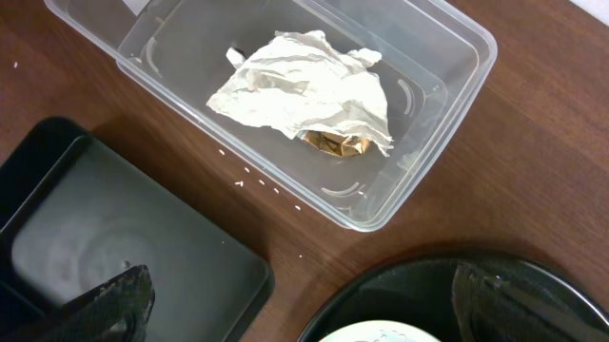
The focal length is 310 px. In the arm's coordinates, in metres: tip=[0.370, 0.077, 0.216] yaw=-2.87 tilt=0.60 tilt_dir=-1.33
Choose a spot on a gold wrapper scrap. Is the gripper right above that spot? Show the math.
Gold wrapper scrap: pixel (335, 143)
Going straight down, the gripper lands at: (300, 236)
Offset right in the image ≈ 0.032 m
Offset up in the image ≈ 0.090 m
Image right, in the arm's axes = (cos(yaw), sin(yaw)) = (cos(-2.87), sin(-2.87)) = (-0.963, -0.268)
Image up, in the arm's axes = (-sin(yaw), cos(yaw)) = (0.268, -0.963)
Move = offset right × image right + offset up × image up = 0.032 × (-0.963, -0.268) + 0.090 × (0.268, -0.963) = (-0.007, -0.095) m
Target = tip + move = (0.370, 0.077) + (-0.007, -0.095) = (0.363, -0.018) m
Length of the move = √((-0.007)² + (-0.095)²) = 0.095 m
Lined up (within 0.02 m)? 0.095 ≥ 0.02, so no
